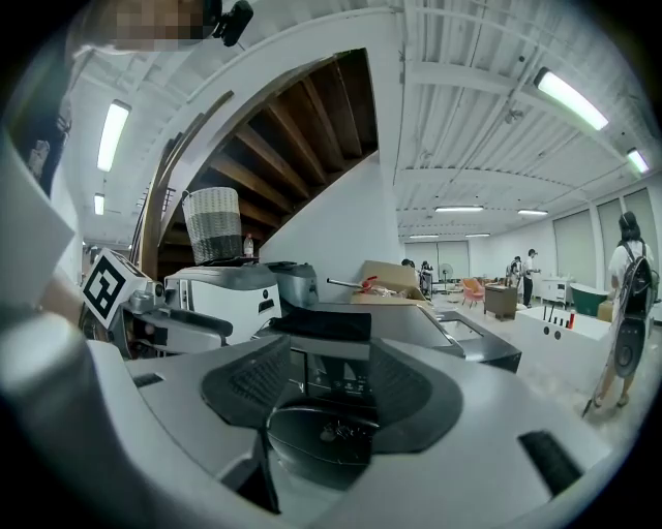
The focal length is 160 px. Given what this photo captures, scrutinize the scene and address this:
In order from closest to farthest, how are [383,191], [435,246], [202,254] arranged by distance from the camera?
[202,254] → [383,191] → [435,246]

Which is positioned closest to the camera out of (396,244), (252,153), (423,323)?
(423,323)

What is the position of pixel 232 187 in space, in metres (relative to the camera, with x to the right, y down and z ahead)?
(-0.890, -0.663, 1.165)

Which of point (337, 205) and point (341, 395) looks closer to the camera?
point (341, 395)

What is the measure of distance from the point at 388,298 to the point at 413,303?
17.3 centimetres

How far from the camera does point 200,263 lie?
0.755 m

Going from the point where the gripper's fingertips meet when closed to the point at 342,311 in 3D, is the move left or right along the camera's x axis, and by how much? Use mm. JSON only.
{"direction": "right", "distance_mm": 53}

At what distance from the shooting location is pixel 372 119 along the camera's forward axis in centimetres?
126.2

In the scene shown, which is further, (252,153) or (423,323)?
(252,153)

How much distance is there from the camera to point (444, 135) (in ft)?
4.496

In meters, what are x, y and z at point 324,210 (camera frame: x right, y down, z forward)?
(-0.110, -0.649, 1.882)

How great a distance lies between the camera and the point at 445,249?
15.499 ft

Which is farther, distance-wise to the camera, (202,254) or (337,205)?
(337,205)

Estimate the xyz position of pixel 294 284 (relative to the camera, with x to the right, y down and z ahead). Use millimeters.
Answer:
(-344, 197, 1356)

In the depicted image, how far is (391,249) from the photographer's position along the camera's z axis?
6.126 ft

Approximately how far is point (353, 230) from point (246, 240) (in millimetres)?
1211

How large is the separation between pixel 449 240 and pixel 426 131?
14.794 feet

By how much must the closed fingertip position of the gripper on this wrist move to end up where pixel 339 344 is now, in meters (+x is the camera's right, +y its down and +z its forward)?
(0.025, 0.168, 0.285)

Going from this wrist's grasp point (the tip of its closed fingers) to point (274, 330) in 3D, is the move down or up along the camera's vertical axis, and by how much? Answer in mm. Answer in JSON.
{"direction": "down", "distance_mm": 174}

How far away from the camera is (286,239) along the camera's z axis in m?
1.993

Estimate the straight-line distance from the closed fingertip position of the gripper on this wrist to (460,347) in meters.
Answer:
0.404

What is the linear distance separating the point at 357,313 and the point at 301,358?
0.343m

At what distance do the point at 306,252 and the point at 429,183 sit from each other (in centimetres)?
265.8

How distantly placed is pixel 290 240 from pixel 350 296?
1.038m

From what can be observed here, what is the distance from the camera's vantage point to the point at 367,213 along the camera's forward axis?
1.817m

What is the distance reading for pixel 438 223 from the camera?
15.140 ft

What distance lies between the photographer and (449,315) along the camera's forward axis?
126.0 cm
